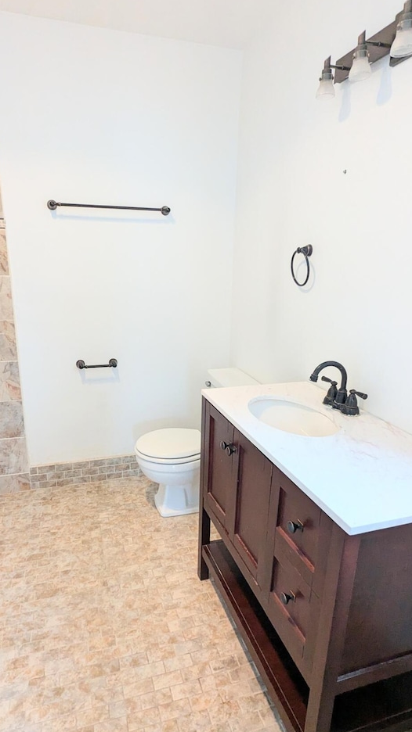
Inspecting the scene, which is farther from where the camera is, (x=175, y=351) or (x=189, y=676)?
(x=175, y=351)

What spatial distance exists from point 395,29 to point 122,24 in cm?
148

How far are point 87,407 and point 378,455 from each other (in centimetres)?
185

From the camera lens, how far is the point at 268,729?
1.27 m

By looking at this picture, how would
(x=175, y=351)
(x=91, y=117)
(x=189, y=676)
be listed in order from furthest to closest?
(x=175, y=351), (x=91, y=117), (x=189, y=676)

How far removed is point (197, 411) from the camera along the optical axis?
2.83m

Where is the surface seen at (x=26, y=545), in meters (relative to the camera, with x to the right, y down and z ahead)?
(-0.91, 0.91, 2.05)

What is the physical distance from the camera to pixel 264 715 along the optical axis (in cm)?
131

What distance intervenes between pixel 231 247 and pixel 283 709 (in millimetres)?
2262

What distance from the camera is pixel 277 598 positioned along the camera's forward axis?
3.99ft

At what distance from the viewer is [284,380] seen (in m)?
2.08

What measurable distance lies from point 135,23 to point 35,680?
289 cm

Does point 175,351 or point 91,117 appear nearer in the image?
point 91,117

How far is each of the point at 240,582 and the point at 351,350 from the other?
100cm

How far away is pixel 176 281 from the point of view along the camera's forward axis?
2576mm

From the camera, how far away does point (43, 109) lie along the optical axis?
2113mm

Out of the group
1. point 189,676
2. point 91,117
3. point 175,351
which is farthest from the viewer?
point 175,351

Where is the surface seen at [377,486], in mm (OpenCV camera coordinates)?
(409, 289, 997)

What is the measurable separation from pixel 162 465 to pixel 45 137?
1813mm

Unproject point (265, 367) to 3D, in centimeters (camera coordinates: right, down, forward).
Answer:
(32, 1, 226)

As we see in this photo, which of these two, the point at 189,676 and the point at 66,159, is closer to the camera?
the point at 189,676

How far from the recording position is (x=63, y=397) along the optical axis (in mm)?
2496

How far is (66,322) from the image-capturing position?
7.87 ft
